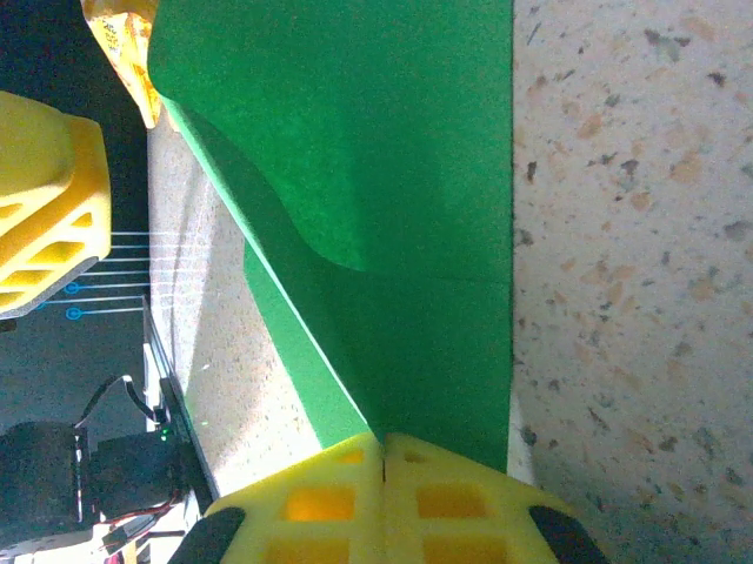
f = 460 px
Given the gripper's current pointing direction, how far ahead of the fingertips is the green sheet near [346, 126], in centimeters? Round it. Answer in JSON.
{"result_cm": 4}

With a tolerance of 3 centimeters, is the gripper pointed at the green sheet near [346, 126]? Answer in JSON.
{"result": false}

